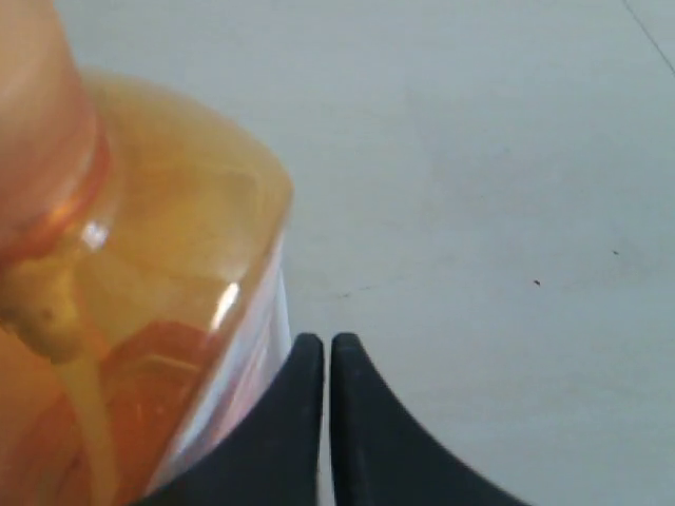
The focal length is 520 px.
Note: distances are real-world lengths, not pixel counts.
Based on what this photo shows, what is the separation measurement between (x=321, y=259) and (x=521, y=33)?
1.039 feet

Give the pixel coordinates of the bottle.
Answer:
(138,317)

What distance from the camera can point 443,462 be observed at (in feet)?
0.23

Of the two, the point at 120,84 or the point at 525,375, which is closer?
the point at 525,375

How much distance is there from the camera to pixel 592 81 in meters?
0.45

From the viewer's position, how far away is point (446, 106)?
414 mm

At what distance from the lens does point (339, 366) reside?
9.9 cm

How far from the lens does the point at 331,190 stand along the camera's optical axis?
1.157 ft

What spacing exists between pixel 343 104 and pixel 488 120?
115mm

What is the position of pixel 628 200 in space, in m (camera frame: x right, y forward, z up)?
(0.209, 0.377, 0.023)

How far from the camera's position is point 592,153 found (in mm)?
401

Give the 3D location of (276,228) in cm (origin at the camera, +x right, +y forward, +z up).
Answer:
(-3.8, 32.8, 0.3)

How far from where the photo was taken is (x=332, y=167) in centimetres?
36.5

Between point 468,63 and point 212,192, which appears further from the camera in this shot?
point 468,63

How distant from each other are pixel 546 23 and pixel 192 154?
0.36 meters

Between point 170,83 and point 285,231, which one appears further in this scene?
point 170,83

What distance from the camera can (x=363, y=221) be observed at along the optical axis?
0.34 meters

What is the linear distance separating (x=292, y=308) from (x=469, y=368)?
0.10 m
